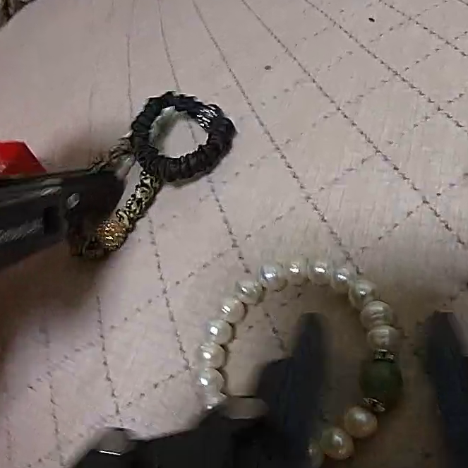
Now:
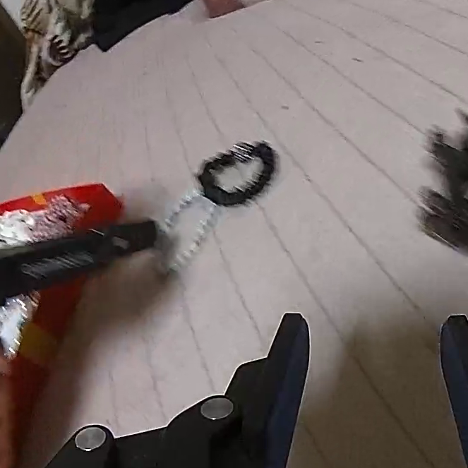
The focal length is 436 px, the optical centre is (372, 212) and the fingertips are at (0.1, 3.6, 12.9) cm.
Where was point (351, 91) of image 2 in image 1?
[359, 57]
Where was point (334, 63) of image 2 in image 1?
[341, 22]
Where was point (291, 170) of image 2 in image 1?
[259, 143]
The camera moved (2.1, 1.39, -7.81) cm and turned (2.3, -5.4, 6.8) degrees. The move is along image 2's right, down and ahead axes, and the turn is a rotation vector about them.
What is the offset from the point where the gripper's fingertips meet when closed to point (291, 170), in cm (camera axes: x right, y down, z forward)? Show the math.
In image 1: (259, 143)
Lens distortion: small
With the camera's turn undone = (259, 143) rotated by (-2.3, 5.4, -6.8) degrees = (296, 173)
Shift in x = 296 - 291 = 5 px, too small to triangulate
Depth by eye ≈ 26.5 cm
Right of the camera = (x - centre x) × depth / focal length = (291 - 372) × 26.5 / 436 = -4.9 cm
Down from the camera = (y - centre y) × depth / focal length = (170 - 212) × 26.5 / 436 = -2.6 cm
From the fingertips = (right, down, depth) - fingertips = (-4.9, -2.6, 26.5) - (0.1, 3.6, 12.9) = (-5.0, -6.2, 13.6) cm
Is that point where the fingertips would close? no
